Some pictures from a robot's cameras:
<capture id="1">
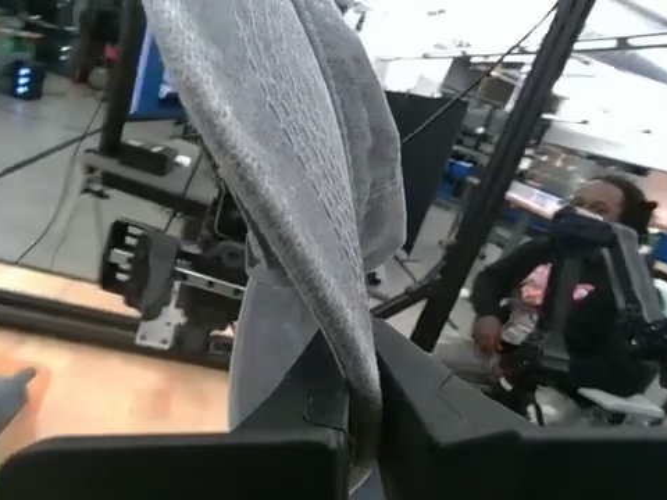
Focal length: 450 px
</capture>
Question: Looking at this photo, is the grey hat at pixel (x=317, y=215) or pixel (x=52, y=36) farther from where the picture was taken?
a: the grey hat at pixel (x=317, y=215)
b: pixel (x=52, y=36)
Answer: b

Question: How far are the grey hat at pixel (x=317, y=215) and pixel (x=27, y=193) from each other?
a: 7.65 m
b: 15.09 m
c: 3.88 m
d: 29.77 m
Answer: c

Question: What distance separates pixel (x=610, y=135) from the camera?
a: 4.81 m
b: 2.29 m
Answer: a

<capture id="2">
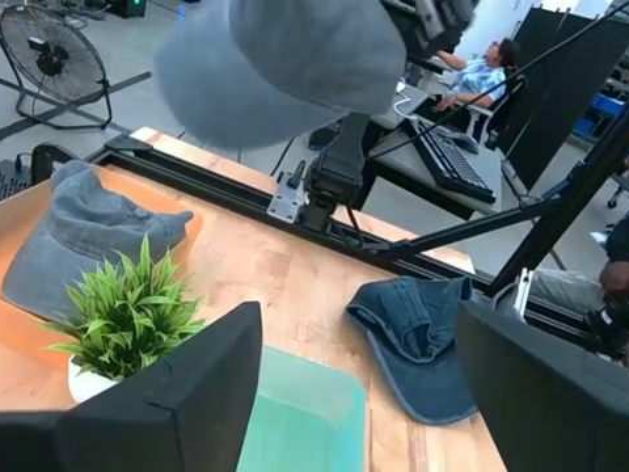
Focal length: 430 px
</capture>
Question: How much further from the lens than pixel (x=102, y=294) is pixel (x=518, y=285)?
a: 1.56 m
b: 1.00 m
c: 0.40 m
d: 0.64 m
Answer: c

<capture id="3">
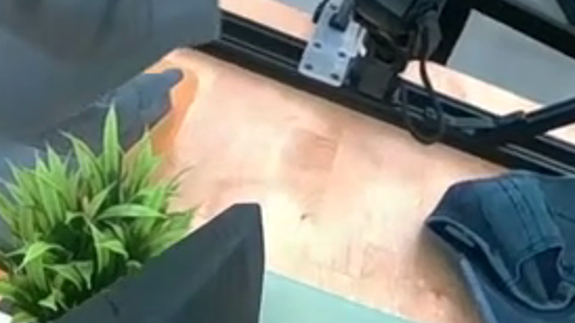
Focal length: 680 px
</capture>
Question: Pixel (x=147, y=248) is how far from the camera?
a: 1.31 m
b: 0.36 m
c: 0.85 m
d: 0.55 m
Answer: b

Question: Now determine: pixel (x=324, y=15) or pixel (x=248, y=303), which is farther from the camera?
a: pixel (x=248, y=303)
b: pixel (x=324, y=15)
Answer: b

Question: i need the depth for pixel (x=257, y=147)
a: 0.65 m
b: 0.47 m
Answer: a

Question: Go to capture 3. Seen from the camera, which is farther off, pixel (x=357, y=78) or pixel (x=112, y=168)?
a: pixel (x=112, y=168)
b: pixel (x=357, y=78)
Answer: b

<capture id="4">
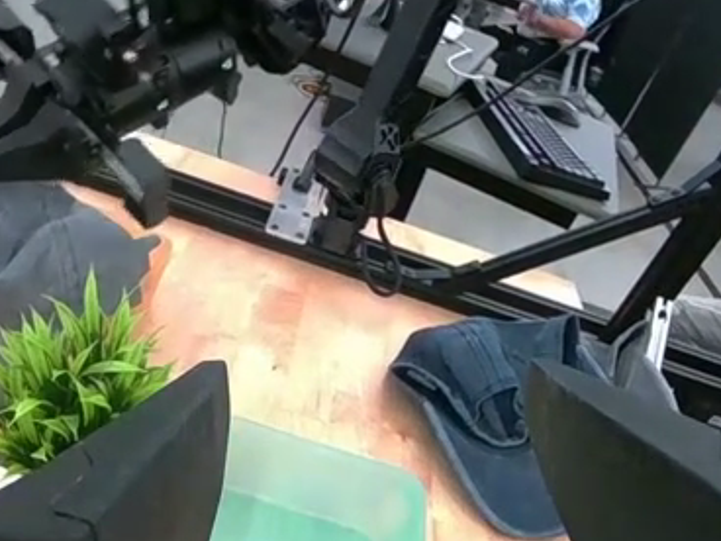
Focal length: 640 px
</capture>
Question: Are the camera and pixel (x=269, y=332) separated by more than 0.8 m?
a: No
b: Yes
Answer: a

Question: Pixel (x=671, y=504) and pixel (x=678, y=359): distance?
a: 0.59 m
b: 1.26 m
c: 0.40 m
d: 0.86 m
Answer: d

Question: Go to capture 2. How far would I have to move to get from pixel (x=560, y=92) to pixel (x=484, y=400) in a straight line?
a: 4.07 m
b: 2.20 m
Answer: a

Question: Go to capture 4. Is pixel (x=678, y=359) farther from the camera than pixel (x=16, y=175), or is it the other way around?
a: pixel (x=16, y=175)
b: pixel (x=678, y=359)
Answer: b

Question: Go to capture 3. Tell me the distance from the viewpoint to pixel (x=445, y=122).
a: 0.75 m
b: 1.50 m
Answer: a

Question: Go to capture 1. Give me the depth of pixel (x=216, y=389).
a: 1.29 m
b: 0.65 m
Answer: b

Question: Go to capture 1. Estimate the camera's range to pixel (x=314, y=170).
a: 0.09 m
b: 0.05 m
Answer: a

